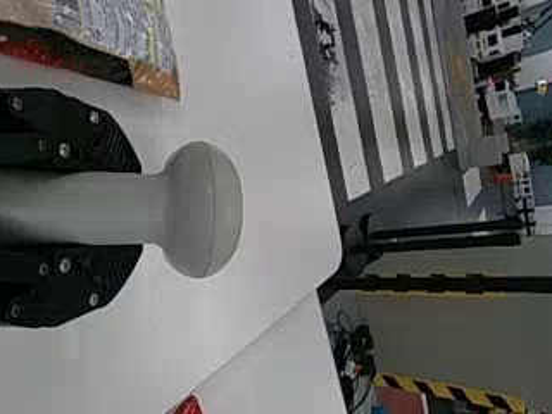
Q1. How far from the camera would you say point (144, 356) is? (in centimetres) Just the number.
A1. 29.4

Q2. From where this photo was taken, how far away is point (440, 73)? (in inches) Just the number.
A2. 217.1

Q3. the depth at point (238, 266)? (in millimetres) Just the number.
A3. 396

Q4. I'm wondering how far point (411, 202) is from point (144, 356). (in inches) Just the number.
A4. 140.9

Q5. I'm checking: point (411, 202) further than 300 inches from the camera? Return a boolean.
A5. False

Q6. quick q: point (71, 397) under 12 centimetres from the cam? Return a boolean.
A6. False

